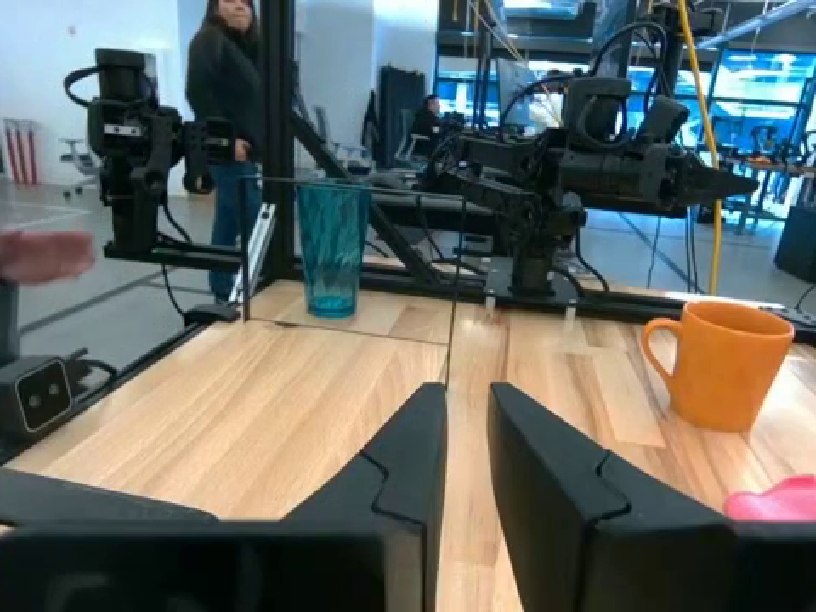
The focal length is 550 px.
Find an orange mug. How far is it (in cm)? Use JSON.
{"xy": [723, 361], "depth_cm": 45.7}
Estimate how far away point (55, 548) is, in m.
0.04
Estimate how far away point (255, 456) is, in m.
0.39
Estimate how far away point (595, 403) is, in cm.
51.0
